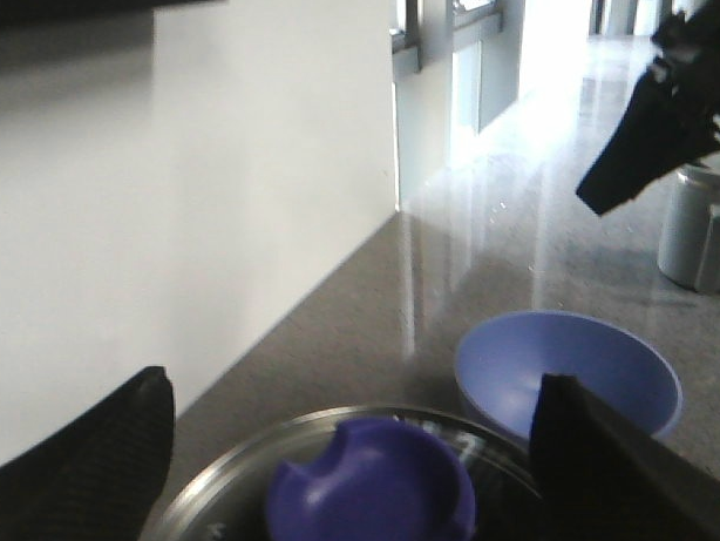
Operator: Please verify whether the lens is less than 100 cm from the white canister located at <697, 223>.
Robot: yes
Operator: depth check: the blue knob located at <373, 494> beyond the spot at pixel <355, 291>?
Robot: no
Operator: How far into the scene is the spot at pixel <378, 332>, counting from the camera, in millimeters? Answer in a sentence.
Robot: The distance between the lens and the spot at pixel <378, 332> is 570 mm.
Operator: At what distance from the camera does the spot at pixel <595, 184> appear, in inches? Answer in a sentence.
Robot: From the lens, the spot at pixel <595, 184> is about 13.3 in away.
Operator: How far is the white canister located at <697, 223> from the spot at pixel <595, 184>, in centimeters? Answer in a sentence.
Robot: A straight line from the white canister located at <697, 223> to the spot at pixel <595, 184> would be 31.3 cm long.
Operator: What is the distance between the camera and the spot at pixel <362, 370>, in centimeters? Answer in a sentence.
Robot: The camera is separated from the spot at pixel <362, 370> by 52.0 cm.
